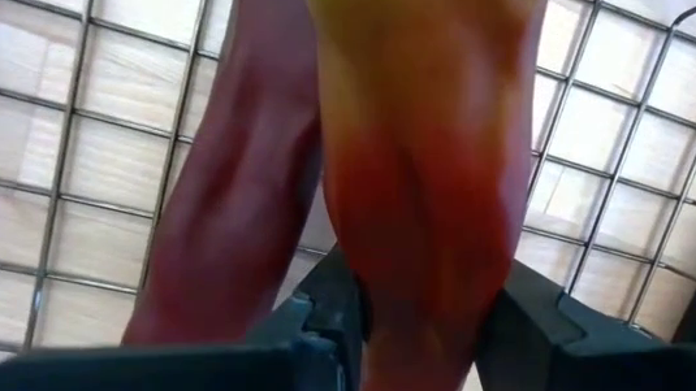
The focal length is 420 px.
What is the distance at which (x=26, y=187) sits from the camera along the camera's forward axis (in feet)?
0.42

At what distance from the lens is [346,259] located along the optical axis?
3.24 inches

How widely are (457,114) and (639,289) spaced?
5.53 inches

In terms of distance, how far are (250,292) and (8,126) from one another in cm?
8.7

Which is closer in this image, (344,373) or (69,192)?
(344,373)

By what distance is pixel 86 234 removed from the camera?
132 millimetres

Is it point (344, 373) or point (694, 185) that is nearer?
point (344, 373)

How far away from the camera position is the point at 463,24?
59mm

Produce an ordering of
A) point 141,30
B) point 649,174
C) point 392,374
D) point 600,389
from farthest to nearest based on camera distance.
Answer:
point 649,174 → point 141,30 → point 392,374 → point 600,389

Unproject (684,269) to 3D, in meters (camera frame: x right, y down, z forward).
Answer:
(0.131, 0.029, 0.156)

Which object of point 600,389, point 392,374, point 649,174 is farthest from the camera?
point 649,174

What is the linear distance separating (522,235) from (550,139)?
0.115 ft

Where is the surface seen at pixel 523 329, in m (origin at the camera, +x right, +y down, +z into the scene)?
(0.028, 0.021, 0.066)

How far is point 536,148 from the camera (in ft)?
0.46

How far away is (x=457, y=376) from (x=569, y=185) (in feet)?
0.29

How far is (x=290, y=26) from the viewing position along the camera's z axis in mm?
93

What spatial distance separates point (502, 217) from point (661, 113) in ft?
0.37

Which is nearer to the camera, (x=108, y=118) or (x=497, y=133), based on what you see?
(x=497, y=133)

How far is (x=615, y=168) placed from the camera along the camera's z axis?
0.14m

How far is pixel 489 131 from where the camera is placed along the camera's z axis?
0.07 metres

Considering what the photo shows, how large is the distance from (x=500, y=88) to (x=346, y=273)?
4.5 cm

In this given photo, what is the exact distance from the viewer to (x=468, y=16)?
59 mm

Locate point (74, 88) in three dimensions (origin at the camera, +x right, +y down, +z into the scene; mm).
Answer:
(-78, -31, 123)
